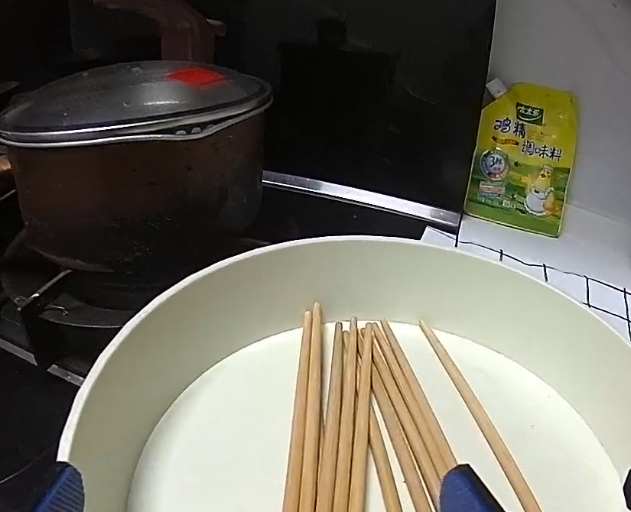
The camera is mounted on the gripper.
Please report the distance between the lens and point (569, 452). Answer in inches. Roughly 8.7in
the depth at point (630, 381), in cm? Roughly 21.6cm
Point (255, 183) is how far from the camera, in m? Roughly 0.320m
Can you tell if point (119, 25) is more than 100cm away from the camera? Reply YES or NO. NO
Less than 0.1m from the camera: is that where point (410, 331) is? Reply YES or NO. NO
